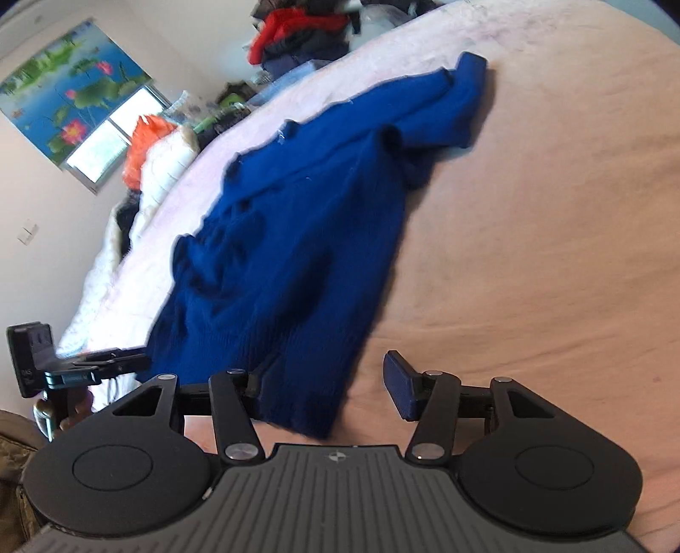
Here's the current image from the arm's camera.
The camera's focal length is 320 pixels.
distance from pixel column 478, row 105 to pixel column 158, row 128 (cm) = 145.1
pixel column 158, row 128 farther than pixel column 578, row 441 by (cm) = 112.6
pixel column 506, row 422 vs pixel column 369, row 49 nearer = pixel column 506, row 422
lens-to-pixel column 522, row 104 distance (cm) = 21.4
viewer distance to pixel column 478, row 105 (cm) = 24.2
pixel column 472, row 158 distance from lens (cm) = 21.7
